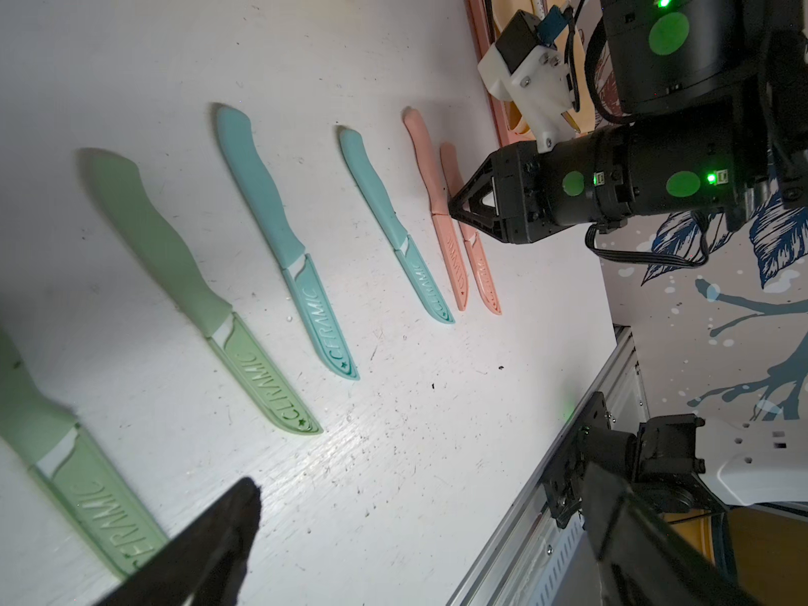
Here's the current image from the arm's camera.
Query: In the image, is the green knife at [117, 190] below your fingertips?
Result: No.
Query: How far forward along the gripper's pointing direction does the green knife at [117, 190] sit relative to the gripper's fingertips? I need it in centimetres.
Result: Looking down the gripper's axis, the fingertips are behind the green knife at [117, 190] by 10.1 centimetres.
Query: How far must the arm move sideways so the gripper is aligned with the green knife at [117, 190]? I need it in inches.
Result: For the fingers to line up with the green knife at [117, 190], the hand should shift 5.7 inches to the left.
